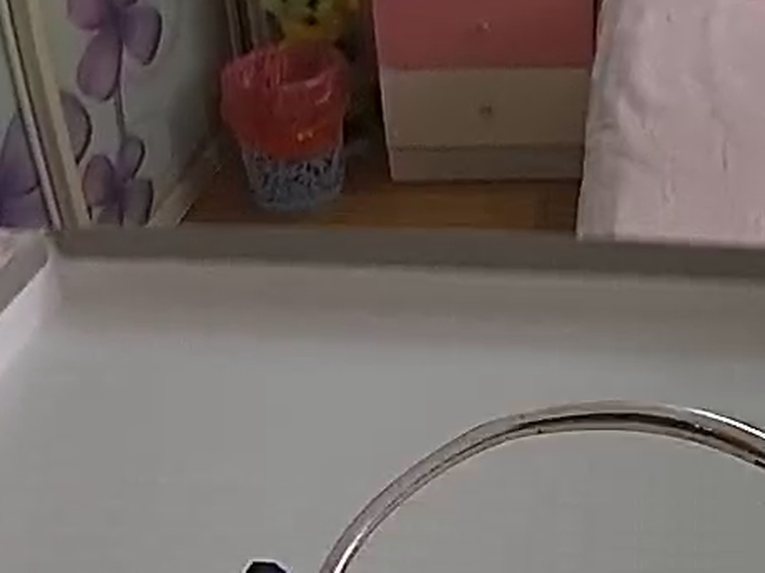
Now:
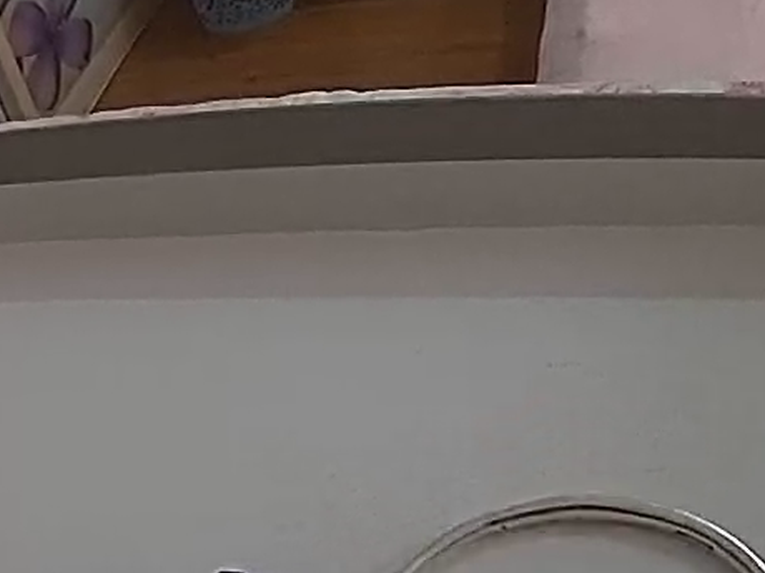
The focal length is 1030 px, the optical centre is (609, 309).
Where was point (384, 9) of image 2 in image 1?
[427, 202]
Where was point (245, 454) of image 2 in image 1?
[440, 421]
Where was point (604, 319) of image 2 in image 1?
[651, 365]
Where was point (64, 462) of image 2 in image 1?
[319, 422]
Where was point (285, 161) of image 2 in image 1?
[461, 266]
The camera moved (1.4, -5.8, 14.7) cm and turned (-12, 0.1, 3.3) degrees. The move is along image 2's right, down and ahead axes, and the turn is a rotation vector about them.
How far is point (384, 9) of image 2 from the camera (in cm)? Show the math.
Match in image 1: (427, 202)
Lens distortion: too large to triangulate
Estimated depth ≈ 179.6 cm
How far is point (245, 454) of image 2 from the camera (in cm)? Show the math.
Match in image 1: (440, 421)
Lens distortion: too large to triangulate
Estimated depth ≈ 18.7 cm
